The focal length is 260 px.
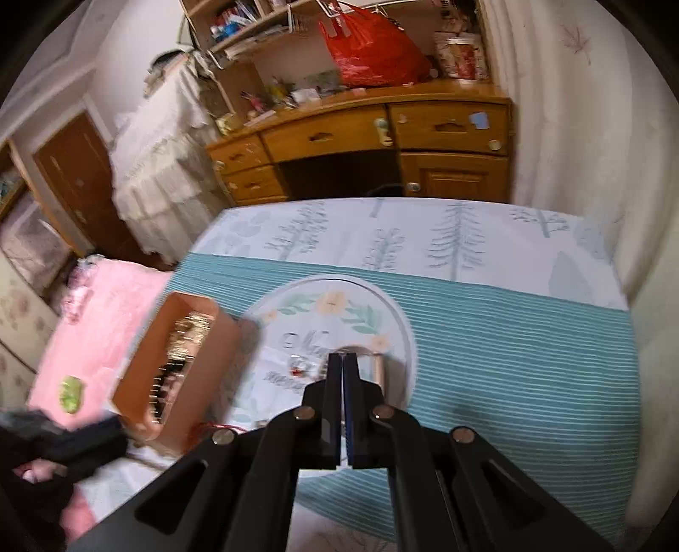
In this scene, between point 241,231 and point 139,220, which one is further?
point 139,220

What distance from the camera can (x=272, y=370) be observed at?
23.2cm

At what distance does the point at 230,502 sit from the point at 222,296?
308 mm

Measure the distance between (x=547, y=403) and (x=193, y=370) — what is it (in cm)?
30.4

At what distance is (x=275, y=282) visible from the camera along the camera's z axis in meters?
0.31

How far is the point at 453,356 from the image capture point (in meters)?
0.19

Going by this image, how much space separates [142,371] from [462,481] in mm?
353

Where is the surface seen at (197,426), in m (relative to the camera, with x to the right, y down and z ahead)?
(-0.143, 0.133, 0.205)

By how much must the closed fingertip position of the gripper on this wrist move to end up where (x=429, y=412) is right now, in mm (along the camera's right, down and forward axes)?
(65, 52, 41)

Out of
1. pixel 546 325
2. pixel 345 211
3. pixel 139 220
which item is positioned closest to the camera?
pixel 546 325

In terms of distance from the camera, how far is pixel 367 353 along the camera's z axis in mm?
216

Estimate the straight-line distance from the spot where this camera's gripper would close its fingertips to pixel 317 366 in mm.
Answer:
100

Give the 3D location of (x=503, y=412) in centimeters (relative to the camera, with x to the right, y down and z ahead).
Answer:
(12.1, 8.8, 15.0)

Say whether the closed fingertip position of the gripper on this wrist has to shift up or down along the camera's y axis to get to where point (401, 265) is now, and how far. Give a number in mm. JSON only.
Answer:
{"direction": "up", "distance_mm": 65}

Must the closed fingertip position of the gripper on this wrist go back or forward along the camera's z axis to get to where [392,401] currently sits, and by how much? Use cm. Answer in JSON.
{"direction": "forward", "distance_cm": 5.5}

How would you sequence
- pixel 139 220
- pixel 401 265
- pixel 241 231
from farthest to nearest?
1. pixel 139 220
2. pixel 241 231
3. pixel 401 265

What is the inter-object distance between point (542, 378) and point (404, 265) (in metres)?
0.17

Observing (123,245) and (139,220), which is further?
(123,245)

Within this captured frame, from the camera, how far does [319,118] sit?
688mm

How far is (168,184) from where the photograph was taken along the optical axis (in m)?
1.08

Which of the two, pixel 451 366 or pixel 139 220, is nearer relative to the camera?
pixel 451 366

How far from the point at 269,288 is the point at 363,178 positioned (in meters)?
0.90

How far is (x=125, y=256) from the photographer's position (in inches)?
92.71

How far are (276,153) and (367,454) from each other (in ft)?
3.33

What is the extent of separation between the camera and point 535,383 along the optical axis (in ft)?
0.50

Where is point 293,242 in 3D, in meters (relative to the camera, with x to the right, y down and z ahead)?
(-0.064, -0.068, 0.345)

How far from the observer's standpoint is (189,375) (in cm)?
20.2
